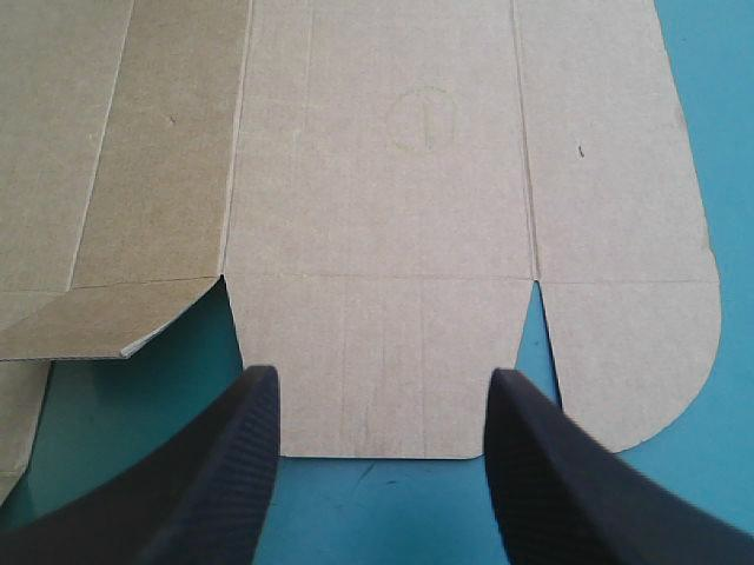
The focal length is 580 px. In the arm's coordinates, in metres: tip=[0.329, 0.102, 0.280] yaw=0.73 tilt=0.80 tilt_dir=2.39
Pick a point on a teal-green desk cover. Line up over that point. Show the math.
Teal-green desk cover: at (355, 512)
Spot straight below the gripper: (410, 476)
Gap right in the image ~ -0.029 m
Gap up in the image ~ -0.017 m
Image right, in the arm's axes = (cos(yaw), sin(yaw)) = (cos(0.73), sin(0.73)) = (0.745, 0.667)
Image up, in the arm's axes = (-sin(yaw), cos(yaw)) = (-0.667, 0.745)
Move = gap right * image right + gap up * image up = -0.029 * (0.745, 0.667) + (-0.017) * (-0.667, 0.745) = (-0.010, -0.032) m
Goal = tip + move = (0.329, 0.102) + (-0.010, -0.032) = (0.319, 0.070) m
Distance to move = sqrt((-0.010)**2 + (-0.032)**2) = 0.034 m
Lined up to begin with (within 0.02 m)? 0.034 >= 0.02, so no
